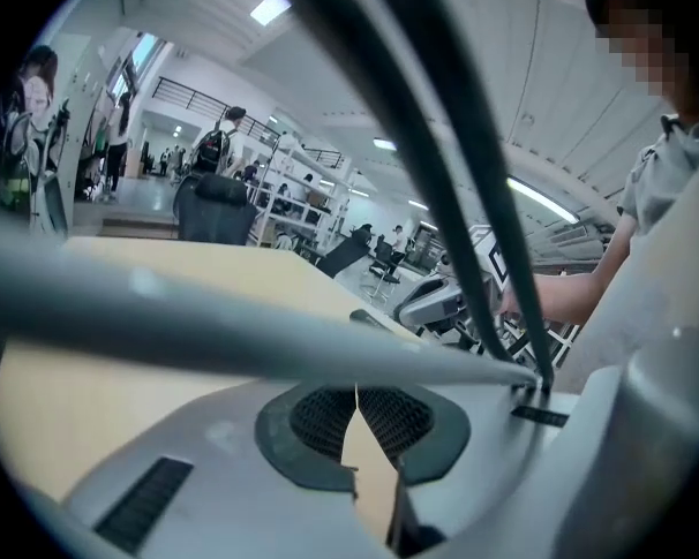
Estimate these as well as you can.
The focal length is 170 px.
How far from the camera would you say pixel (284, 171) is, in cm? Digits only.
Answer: 254.6
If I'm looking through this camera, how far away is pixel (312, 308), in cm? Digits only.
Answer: 54.7
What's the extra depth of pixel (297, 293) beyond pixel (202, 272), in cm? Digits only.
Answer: 16.5
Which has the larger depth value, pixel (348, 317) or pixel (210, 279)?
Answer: pixel (348, 317)
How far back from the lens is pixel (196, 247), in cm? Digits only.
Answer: 53.4
